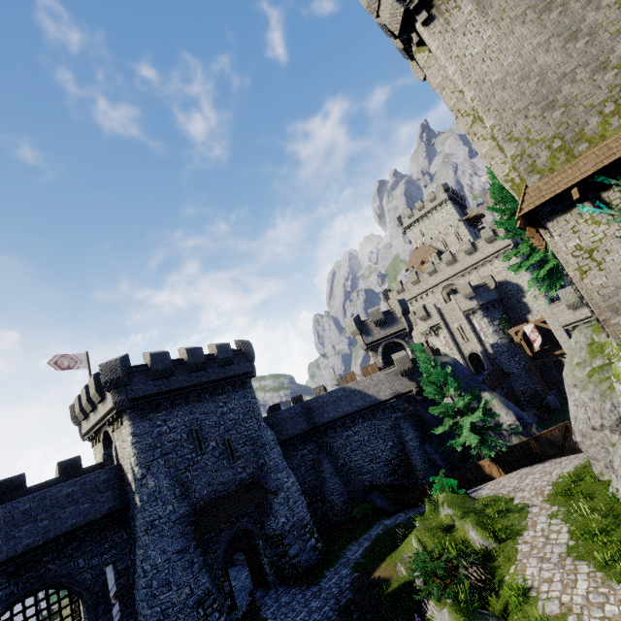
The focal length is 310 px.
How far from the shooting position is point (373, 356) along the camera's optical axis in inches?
1361

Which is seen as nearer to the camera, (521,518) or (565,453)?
(521,518)

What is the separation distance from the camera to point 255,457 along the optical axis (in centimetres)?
2408

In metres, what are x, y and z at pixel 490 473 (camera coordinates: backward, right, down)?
(-21.06, 12.21, 11.02)

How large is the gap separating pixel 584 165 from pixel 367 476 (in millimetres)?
27482

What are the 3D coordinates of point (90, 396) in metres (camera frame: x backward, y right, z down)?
(-21.45, -15.18, 5.93)

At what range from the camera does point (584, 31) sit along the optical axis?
10.3 meters

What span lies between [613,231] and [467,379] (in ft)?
76.8

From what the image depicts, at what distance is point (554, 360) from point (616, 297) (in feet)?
121

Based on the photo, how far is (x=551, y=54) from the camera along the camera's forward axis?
1085 centimetres

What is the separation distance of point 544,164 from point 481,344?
3460 centimetres

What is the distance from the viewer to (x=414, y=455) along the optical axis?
88.5 feet

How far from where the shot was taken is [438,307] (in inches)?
1927

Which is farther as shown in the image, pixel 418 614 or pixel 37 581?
pixel 37 581

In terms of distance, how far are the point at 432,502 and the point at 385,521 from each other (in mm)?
8474

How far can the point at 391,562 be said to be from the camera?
18.2 metres

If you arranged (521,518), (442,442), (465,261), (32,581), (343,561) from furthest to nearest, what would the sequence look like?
(465,261)
(442,442)
(343,561)
(32,581)
(521,518)

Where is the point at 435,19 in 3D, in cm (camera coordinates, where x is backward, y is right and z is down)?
(-1339, 538, -1253)

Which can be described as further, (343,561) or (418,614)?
(343,561)

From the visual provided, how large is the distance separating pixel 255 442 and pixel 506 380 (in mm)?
31737

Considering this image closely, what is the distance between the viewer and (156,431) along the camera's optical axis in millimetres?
20344

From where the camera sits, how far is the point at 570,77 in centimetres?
1055

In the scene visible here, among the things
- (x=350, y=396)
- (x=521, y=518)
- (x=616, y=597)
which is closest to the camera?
(x=616, y=597)
